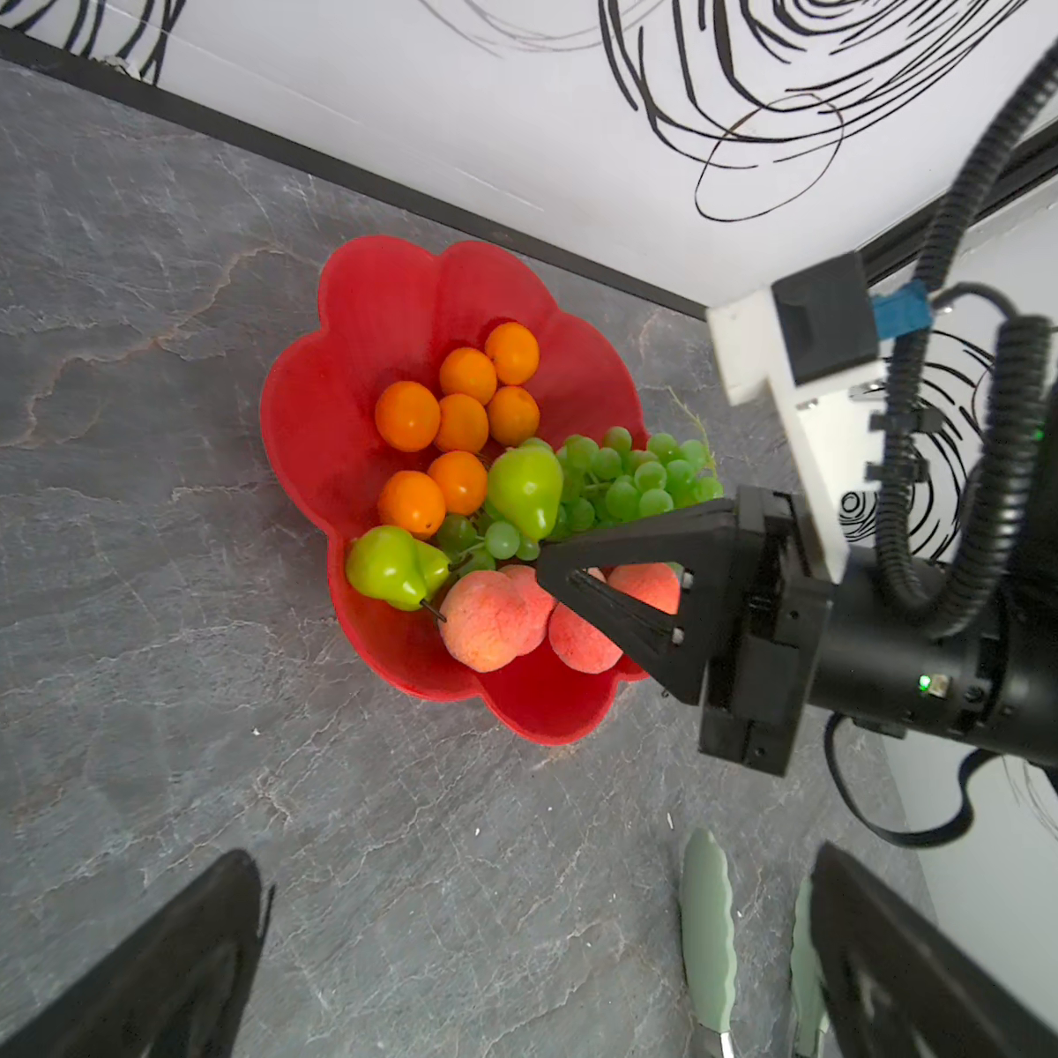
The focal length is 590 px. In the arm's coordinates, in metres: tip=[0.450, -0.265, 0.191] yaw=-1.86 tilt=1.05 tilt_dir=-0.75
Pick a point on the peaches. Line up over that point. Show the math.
Peaches: pixel (489, 618)
Spot straight below the gripper: (232, 849)
Gap right in the picture ~ 0.072 m
Gap up in the picture ~ 0.083 m
Picture right, in the arm's axes = (cos(yaw), sin(yaw)) = (cos(-1.86), sin(-1.86)) = (-0.285, -0.958)
Picture up, in the arm's axes = (-sin(yaw), cos(yaw)) = (0.958, -0.285)
Move = gap right * picture right + gap up * picture up = 0.072 * (-0.285, -0.958) + 0.083 * (0.958, -0.285) = (0.059, -0.093) m
New position = tip + move = (0.450, -0.265) + (0.059, -0.093) = (0.509, -0.358) m
Distance to move = sqrt(0.059**2 + (-0.093)**2) = 0.110 m
Lined up before the move (within 0.02 m)? 0.110 >= 0.02, so no
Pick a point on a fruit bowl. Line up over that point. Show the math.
Fruit bowl: pixel (395, 285)
Spot straight below the gripper: (232, 849)
Gap right in the picture ~ 0.019 m
Gap up in the picture ~ 0.239 m
Picture right, in the arm's axes = (cos(yaw), sin(yaw)) = (cos(-1.86), sin(-1.86)) = (-0.285, -0.958)
Picture up, in the arm's axes = (-sin(yaw), cos(yaw)) = (0.958, -0.285)
Move = gap right * picture right + gap up * picture up = 0.019 * (-0.285, -0.958) + 0.239 * (0.958, -0.285) = (0.224, -0.086) m
New position = tip + move = (0.450, -0.265) + (0.224, -0.086) = (0.674, -0.351) m
Distance to move = sqrt(0.224**2 + (-0.086)**2) = 0.240 m
Lined up before the move (within 0.02 m)? 0.240 >= 0.02, so no
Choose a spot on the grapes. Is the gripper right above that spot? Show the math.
Grapes: pixel (642, 477)
Spot straight below the gripper: (232, 849)
Gap right in the picture ~ 0.159 m
Gap up in the picture ~ 0.170 m
Picture right, in the arm's axes = (cos(yaw), sin(yaw)) = (cos(-1.86), sin(-1.86)) = (-0.285, -0.958)
Picture up, in the arm's axes = (-sin(yaw), cos(yaw)) = (0.958, -0.285)
Move = gap right * picture right + gap up * picture up = 0.159 * (-0.285, -0.958) + 0.170 * (0.958, -0.285) = (0.118, -0.201) m
New position = tip + move = (0.450, -0.265) + (0.118, -0.201) = (0.568, -0.466) m
Distance to move = sqrt(0.118**2 + (-0.201)**2) = 0.233 m
Lined up (within 0.02 m)? 0.233 >= 0.02, so no
